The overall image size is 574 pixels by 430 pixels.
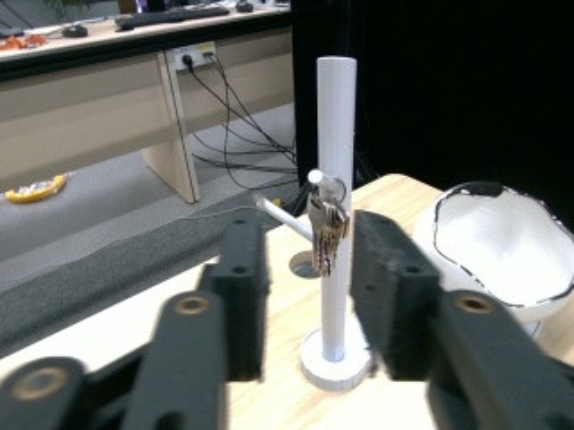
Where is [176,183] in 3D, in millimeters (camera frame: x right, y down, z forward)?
(-542, -154, 1898)

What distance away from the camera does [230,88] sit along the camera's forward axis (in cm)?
166.8

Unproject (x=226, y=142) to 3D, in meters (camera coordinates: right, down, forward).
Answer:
(-0.350, -0.422, 2.258)

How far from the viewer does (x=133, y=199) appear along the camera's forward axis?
6.289ft

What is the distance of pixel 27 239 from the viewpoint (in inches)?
66.00

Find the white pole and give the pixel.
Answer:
(338, 180)

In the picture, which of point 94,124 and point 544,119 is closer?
point 544,119

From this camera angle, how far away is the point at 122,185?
2.047 metres

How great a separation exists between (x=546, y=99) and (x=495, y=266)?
26.66 inches

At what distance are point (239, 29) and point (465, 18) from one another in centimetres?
75.8

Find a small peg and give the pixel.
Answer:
(284,215)

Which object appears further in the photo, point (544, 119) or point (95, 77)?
point (95, 77)

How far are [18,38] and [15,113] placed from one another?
0.783 feet

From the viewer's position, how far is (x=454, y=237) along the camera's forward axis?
15.59 inches

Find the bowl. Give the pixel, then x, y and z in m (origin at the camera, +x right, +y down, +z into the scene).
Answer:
[510,244], at (0.218, 0.029, 0.384)

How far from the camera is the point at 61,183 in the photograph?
206.0 centimetres

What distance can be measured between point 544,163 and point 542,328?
68.2 cm

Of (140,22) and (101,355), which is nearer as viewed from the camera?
(101,355)

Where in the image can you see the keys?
(325, 235)

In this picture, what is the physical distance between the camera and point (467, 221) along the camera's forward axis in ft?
1.282

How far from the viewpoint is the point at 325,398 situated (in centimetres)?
32.5
